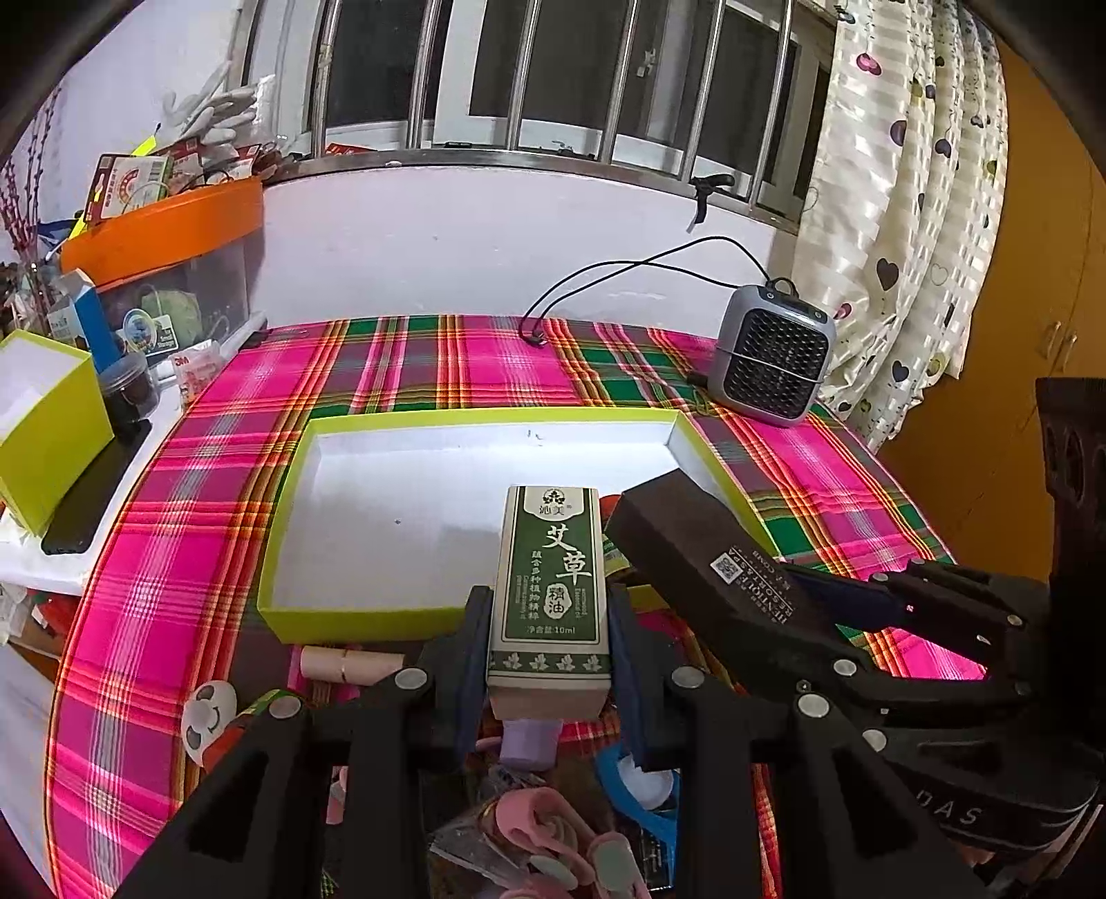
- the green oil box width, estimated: 1.2 inches
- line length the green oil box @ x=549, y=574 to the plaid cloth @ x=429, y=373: 12.5 inches
